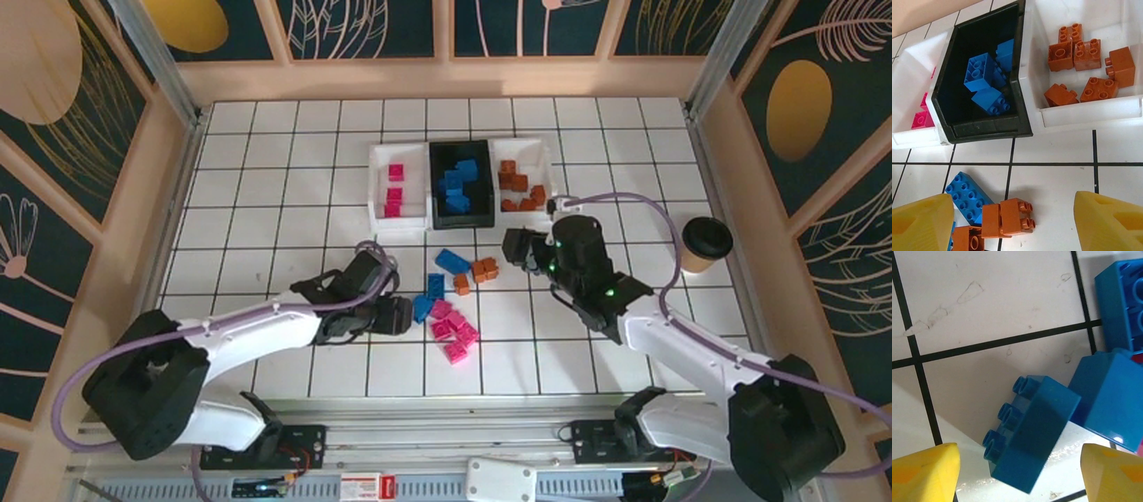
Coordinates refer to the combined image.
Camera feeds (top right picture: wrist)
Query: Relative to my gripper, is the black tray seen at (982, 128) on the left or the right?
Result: Should be left.
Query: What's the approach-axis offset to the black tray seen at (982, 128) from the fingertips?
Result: Around 16.1 cm forward.
